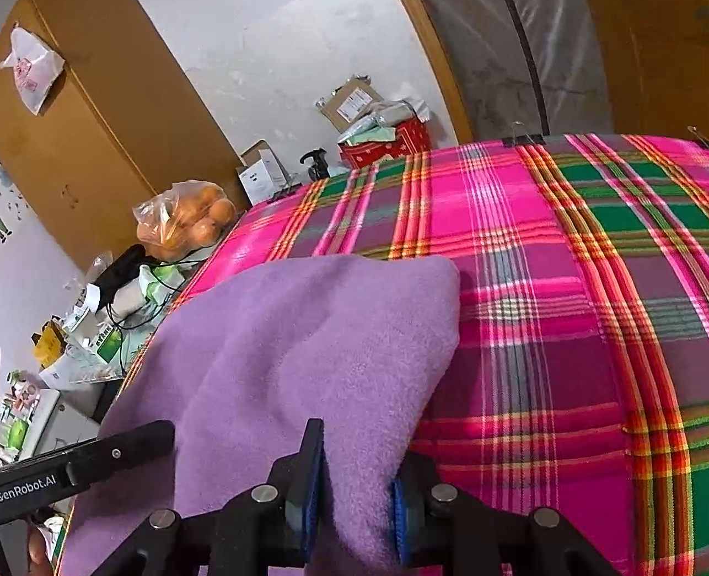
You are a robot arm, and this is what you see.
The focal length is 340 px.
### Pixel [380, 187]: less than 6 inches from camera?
nope

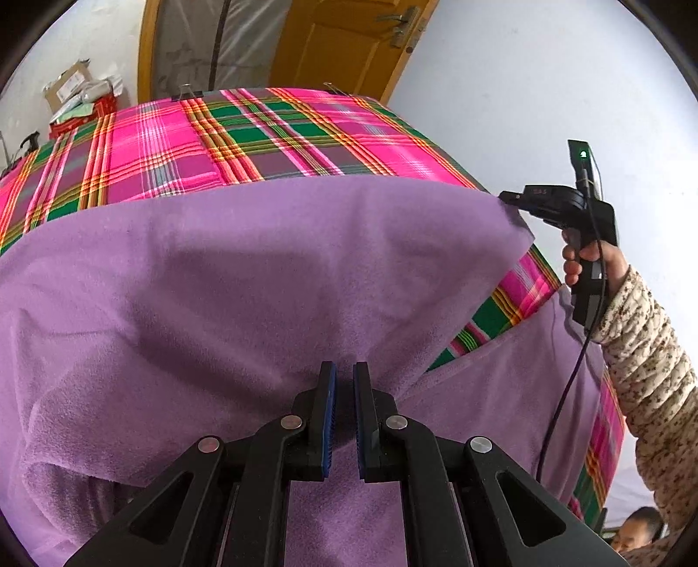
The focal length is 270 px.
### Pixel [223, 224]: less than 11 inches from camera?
yep

